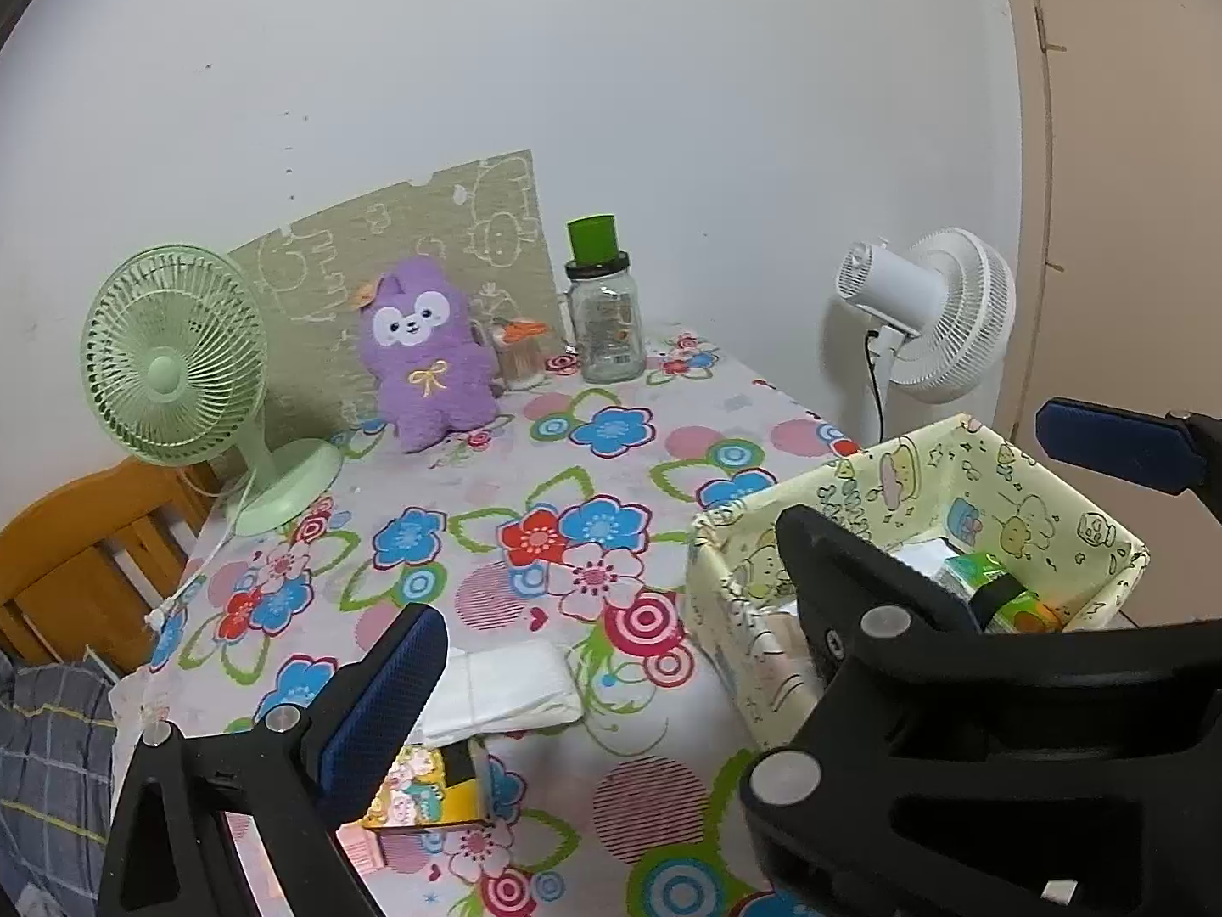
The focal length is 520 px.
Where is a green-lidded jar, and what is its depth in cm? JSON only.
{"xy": [603, 315], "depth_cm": 55.4}
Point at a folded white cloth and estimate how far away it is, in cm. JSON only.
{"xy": [509, 681], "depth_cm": 24.7}
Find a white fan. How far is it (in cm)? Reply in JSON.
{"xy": [925, 315], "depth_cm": 68.8}
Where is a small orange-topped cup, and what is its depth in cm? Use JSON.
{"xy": [518, 350], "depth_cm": 58.8}
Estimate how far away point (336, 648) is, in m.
0.315
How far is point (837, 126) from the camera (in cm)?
67.8
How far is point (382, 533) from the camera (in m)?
0.420
